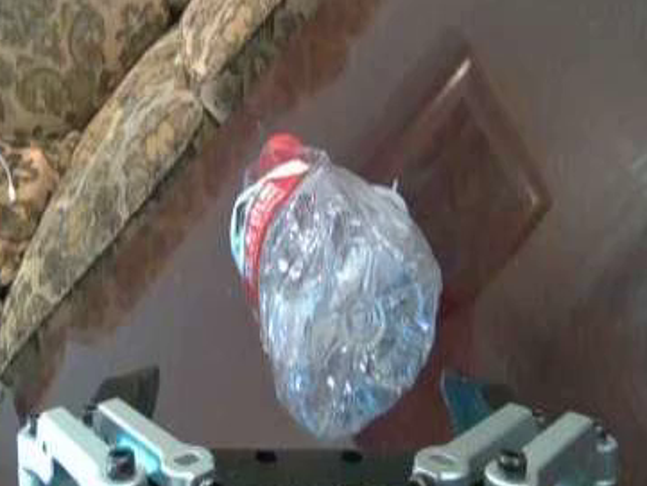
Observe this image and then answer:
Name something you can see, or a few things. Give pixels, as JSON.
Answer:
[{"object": "crushed clear plastic bottle", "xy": [334, 300]}]

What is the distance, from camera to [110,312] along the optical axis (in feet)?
1.705

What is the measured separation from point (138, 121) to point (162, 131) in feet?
0.295

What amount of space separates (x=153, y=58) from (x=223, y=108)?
0.463 meters

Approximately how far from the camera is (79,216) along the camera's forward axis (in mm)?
946

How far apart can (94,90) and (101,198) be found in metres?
0.499

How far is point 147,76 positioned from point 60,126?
1.133 feet

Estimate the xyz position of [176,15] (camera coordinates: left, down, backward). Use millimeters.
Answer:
(360, -416, -1371)

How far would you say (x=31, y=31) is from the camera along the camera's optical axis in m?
1.302

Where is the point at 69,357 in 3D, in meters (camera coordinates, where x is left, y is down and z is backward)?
(0.239, 0.081, -0.530)

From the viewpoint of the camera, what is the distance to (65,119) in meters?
1.343

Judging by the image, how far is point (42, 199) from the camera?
1.137 metres

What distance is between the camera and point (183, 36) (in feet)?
3.807

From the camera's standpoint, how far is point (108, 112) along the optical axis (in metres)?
1.199

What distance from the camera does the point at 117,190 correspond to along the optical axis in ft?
3.020
